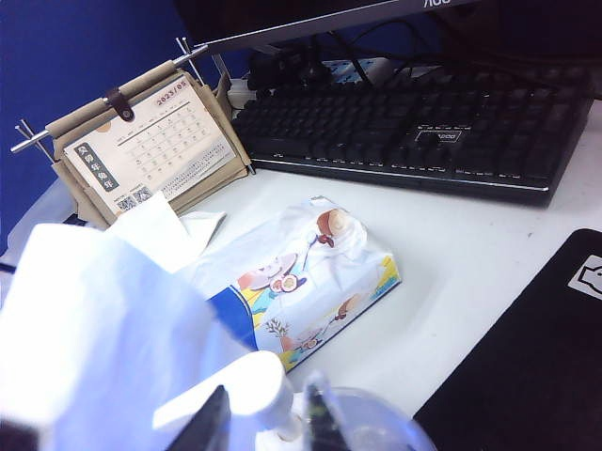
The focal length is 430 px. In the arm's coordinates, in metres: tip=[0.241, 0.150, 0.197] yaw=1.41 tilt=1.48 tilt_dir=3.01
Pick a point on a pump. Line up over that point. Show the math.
Pump: pixel (250, 391)
Going straight down, the gripper lands: below the image
Gap right in the image ≈ -0.016 m
Gap up in the image ≈ 0.016 m
Image right, in the arm's axes = (cos(yaw), sin(yaw)) = (cos(1.41), sin(1.41)) = (0.160, 0.987)
Image up, in the arm's axes = (-sin(yaw), cos(yaw)) = (-0.987, 0.160)
Move = gap right × image right + gap up × image up = -0.016 × (0.160, 0.987) + 0.016 × (-0.987, 0.160) = (-0.018, -0.013) m
Goal = tip + move = (0.241, 0.150) + (-0.018, -0.013) = (0.223, 0.137) m
Distance to move = √((-0.018)² + (-0.013)²) = 0.022 m
Lined up already (within 0.02 m)? 0.022 ≥ 0.02, so no
